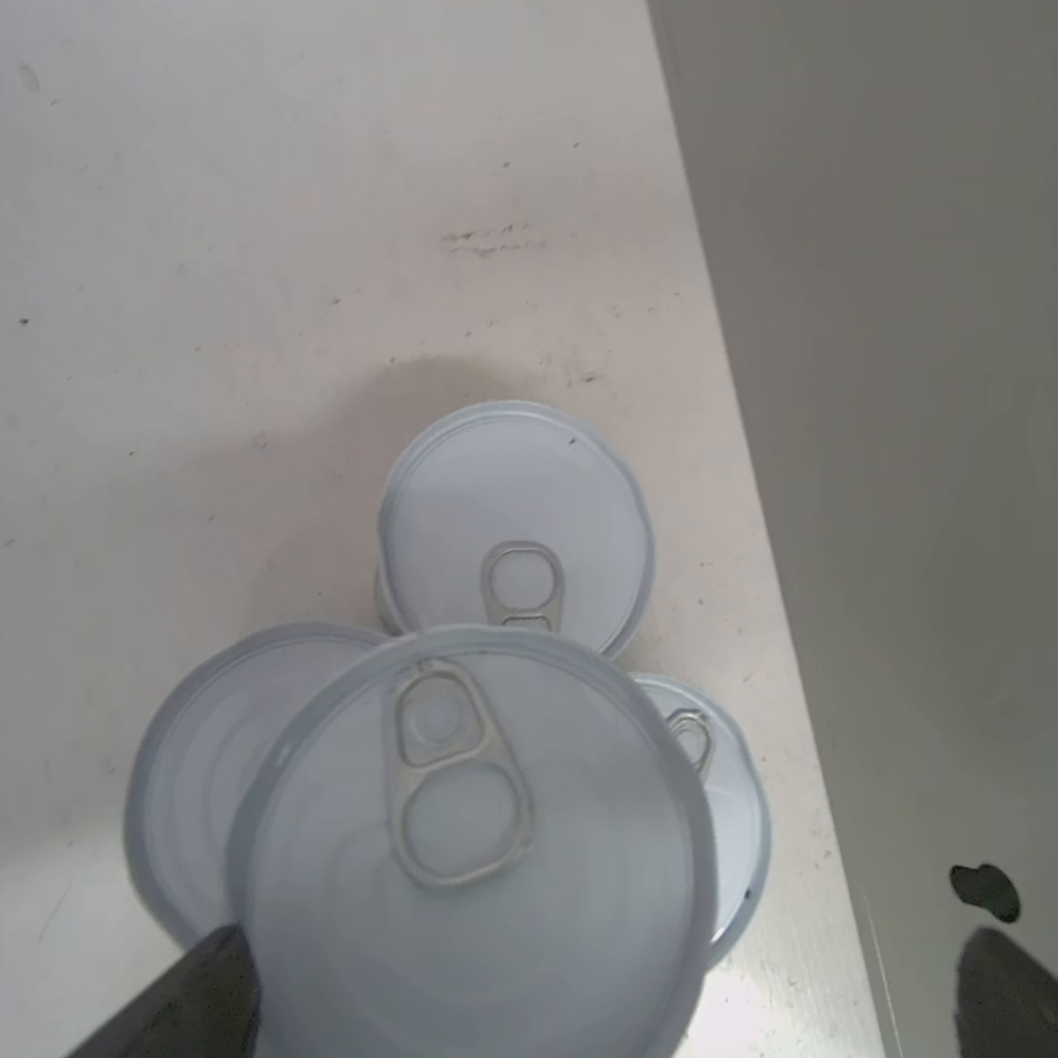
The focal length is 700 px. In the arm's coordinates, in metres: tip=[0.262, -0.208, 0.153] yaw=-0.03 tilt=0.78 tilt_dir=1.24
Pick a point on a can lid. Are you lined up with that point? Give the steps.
Can lid: at (206, 744)
Where the gripper would land, going straight down: (455, 855)
Error right in the picture ≈ -0.063 m
Error up in the picture ≈ 0.029 m
Picture right, in the arm's axes = (cos(yaw), sin(yaw)) = (cos(-0.03), sin(-0.03)) = (1.000, -0.030)
Picture up, in the arm's axes = (-sin(yaw), cos(yaw)) = (0.030, 1.000)
Move = error right × picture right + error up × picture up = -0.063 × (1.000, -0.030) + 0.029 × (0.030, 1.000) = (-0.062, 0.031) m
Goal = tip + move = (0.262, -0.208) + (-0.062, 0.031) = (0.200, -0.177) m
Distance to move = √((-0.062)² + 0.031²) = 0.069 m
Lined up (within 0.02 m)? 0.069 ≥ 0.02, so no
